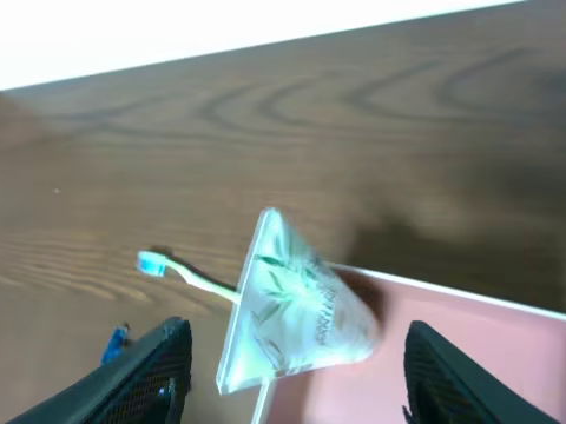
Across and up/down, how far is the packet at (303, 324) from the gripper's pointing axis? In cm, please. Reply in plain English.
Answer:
To line the gripper up with the packet at (303, 324) in its own frame, it should move 0.4 cm right and 5.2 cm down.
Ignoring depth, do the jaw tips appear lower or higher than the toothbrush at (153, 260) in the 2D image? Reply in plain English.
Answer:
The jaw tips are lower in the 2D image.
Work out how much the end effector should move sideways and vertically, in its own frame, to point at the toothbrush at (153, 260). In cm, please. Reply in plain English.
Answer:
The in-plane displacement from the gripper axis to the toothbrush at (153, 260) amounts to 15.8 cm left and 15.8 cm down.
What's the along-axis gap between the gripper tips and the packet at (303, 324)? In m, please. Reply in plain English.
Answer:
In the pointing direction, the distance still to close between the jaws and the packet at (303, 324) is 0.069 m.
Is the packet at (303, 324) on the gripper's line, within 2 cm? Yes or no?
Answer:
no
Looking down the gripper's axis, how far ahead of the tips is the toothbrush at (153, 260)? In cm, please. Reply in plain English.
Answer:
The toothbrush at (153, 260) lies ahead of the gripper tips, along the gripper axis, by 29.2 cm.
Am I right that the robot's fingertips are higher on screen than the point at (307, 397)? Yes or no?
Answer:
Yes.
